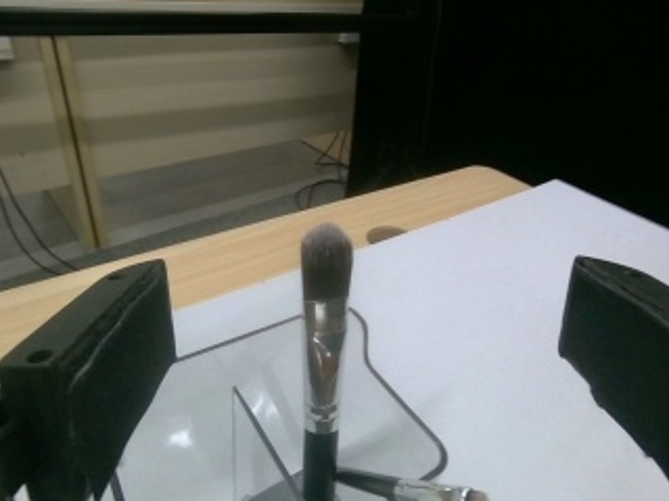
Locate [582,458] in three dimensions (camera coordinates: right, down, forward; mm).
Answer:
(128, 107, 236)

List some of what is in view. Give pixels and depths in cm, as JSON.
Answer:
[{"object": "holder", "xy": [381, 403], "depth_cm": 14.9}, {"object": "makeup brush", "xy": [325, 314], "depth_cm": 14.6}]

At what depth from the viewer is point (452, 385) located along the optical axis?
26.6cm

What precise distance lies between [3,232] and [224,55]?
0.908 m

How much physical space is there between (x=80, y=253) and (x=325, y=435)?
1.471 m

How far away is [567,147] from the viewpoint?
108.5 centimetres

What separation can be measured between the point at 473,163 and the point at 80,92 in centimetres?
109.2

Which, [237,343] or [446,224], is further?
[446,224]

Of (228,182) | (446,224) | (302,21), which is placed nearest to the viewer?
(446,224)

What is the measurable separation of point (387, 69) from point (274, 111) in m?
0.488

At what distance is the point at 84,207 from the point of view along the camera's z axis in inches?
51.38

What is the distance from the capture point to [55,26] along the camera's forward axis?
735 mm

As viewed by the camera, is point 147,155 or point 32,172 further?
point 147,155

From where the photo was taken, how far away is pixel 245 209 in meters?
1.737

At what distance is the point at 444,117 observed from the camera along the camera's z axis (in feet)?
4.517

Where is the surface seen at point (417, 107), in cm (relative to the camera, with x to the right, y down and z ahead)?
(24.8, -43.2, 137.5)

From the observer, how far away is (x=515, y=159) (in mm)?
1213

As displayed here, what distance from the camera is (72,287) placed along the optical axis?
0.324m
